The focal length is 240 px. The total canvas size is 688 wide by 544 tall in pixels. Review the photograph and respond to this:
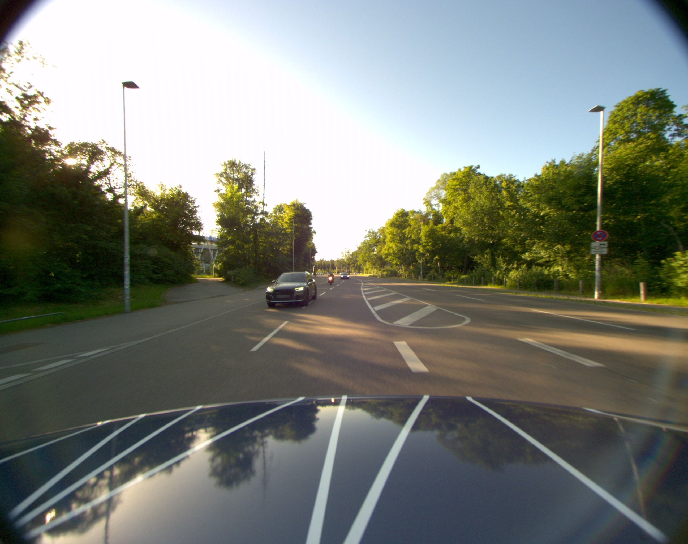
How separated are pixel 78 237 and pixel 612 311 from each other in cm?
2305

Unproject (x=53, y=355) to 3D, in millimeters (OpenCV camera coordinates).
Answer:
(-6616, 1831, 5483)

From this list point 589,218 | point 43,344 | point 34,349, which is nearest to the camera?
point 34,349

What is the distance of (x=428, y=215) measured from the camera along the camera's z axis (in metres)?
48.4

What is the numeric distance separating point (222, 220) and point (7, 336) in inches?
1002

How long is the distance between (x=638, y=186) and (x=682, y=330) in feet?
48.6

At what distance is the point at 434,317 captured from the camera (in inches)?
341

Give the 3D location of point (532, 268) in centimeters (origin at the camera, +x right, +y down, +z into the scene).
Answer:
(1776, -58, 2294)

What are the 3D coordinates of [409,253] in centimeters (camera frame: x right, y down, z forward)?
(1296, -420, 4858)

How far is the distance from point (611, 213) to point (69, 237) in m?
30.2

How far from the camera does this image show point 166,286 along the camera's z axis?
70.6 ft

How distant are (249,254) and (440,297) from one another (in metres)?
26.1

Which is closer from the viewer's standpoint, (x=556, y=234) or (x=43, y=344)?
(x=43, y=344)

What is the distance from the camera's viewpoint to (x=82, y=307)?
40.2 feet

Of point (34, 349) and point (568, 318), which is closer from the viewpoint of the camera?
point (34, 349)

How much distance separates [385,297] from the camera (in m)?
15.1

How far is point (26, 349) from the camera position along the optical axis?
601 cm

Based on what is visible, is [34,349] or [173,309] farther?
[173,309]

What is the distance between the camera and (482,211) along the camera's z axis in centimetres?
2287

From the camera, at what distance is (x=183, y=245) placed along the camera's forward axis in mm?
29753

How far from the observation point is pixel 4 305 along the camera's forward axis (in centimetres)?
1110

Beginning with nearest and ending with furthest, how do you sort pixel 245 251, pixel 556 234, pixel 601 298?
pixel 601 298
pixel 556 234
pixel 245 251

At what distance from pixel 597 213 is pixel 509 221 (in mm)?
5412
